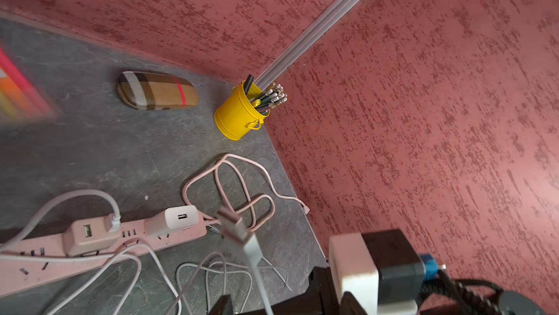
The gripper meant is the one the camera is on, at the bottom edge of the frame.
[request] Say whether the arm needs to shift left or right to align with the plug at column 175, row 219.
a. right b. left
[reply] b
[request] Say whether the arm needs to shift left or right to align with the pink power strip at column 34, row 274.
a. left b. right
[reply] a
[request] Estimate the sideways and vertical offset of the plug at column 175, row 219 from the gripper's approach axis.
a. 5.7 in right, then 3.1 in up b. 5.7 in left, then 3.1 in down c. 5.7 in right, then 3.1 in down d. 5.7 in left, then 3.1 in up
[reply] b
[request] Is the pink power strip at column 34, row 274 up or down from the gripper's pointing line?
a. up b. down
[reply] b
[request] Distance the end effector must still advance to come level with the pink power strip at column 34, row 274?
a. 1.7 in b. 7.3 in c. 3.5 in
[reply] c
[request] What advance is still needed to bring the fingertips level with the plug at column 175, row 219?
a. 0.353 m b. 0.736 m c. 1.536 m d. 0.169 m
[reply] d
